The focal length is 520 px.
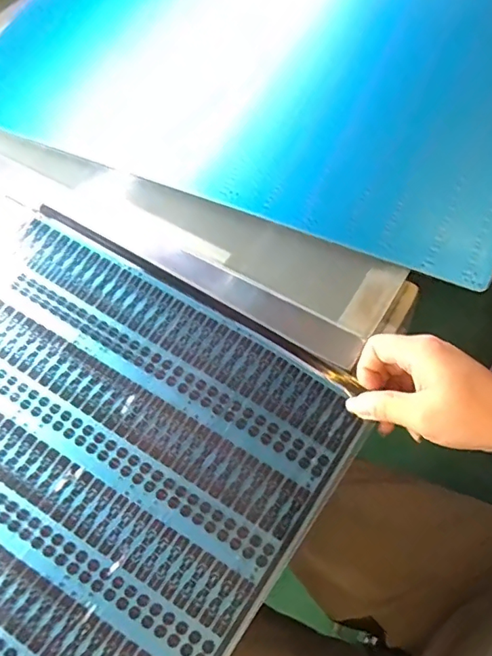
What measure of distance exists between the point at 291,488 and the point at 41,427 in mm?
191

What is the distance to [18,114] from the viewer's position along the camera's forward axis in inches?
21.41

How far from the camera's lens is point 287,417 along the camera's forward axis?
36.6cm

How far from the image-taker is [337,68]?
51.8 cm

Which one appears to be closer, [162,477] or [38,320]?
[162,477]

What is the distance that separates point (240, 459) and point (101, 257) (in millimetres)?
203

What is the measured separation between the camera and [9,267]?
463 millimetres

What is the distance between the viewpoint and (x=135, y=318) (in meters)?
0.422

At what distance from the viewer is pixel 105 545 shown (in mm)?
351

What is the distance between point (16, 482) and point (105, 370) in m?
0.101

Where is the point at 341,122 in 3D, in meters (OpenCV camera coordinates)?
(0.090, -0.181, 0.499)

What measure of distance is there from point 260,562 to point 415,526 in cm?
18.5

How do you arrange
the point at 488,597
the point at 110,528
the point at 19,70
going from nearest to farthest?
1. the point at 110,528
2. the point at 488,597
3. the point at 19,70

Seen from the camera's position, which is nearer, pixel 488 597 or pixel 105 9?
pixel 488 597

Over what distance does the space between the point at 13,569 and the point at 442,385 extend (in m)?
0.312

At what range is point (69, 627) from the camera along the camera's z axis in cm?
33.0

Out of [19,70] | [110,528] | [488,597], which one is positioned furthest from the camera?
[19,70]

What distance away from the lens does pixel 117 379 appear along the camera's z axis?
40.4 cm

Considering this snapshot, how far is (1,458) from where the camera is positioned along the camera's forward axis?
390 millimetres

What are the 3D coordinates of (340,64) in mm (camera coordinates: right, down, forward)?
(92, -239, 521)

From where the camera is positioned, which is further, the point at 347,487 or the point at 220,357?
the point at 347,487

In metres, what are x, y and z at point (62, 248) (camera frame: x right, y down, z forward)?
(-0.145, -0.059, 0.460)

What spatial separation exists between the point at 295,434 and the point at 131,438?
120 millimetres
